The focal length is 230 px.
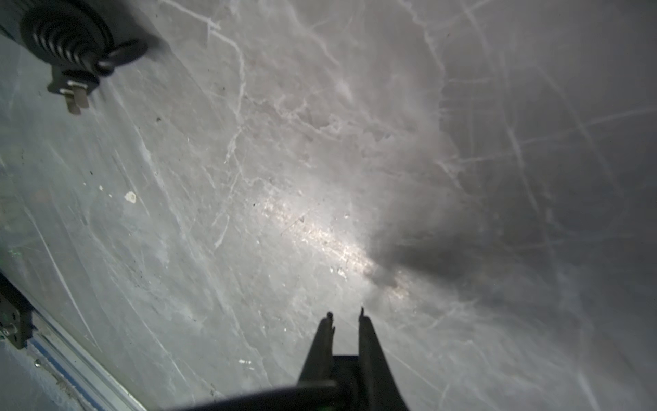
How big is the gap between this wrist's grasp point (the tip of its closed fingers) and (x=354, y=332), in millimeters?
49

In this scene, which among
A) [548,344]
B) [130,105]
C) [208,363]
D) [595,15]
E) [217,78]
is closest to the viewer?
[595,15]

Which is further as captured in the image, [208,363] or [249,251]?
[208,363]

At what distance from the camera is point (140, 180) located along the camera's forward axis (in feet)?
0.57

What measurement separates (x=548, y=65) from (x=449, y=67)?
35mm

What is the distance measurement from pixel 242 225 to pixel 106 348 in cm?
23.9

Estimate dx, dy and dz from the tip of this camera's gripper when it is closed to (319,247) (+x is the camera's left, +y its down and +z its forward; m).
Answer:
(0.012, -0.025, 0.039)

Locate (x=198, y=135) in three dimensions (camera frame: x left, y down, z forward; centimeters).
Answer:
(9.0, -3.9, 14.7)

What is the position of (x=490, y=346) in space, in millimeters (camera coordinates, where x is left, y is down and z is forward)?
(-74, 68, 114)

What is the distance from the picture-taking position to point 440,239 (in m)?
0.11

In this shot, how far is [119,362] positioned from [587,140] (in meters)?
0.40

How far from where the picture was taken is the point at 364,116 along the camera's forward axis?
0.367ft

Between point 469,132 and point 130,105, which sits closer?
point 469,132

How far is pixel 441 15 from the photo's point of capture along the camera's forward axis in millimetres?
95

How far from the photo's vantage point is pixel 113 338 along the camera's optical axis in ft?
0.76

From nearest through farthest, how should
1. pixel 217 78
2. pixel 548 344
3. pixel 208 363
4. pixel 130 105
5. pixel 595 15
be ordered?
pixel 595 15 < pixel 548 344 < pixel 217 78 < pixel 130 105 < pixel 208 363

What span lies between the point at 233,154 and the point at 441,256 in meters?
0.13

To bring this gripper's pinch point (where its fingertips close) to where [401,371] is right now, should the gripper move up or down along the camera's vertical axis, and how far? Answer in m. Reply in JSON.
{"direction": "down", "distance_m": 0.041}

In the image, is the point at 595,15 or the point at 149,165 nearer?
the point at 595,15

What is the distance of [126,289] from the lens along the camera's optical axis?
20.9cm

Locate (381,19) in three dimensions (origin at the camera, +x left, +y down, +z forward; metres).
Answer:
(-0.019, -0.075, 0.102)

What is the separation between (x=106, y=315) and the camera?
0.748 ft

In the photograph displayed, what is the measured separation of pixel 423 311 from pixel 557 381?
0.06 meters

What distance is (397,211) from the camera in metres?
0.12

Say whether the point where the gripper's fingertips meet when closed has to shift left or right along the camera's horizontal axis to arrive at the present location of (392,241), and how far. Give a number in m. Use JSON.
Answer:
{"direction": "right", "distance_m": 0.027}

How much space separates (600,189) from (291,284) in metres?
0.15

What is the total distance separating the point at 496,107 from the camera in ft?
0.31
